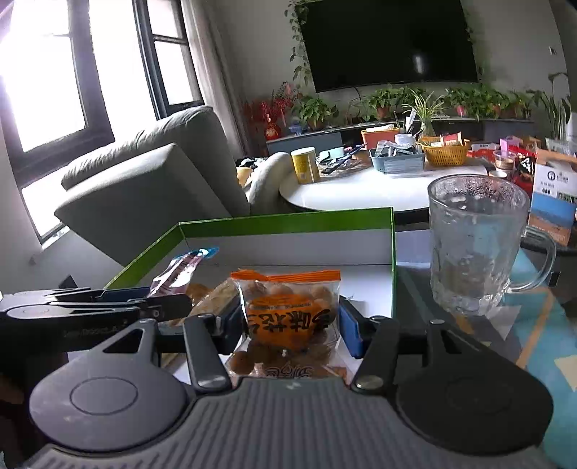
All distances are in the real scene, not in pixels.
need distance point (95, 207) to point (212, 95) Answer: 181.0 cm
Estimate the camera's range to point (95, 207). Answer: 57.1 cm
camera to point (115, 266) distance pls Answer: 114.2 cm
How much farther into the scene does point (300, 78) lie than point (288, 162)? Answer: 106.6 cm
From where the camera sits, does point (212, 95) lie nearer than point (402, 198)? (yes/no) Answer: no
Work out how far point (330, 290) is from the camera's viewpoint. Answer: 13.1 cm
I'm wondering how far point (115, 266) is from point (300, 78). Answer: 211.8 cm
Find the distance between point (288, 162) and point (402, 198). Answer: 55.1 cm
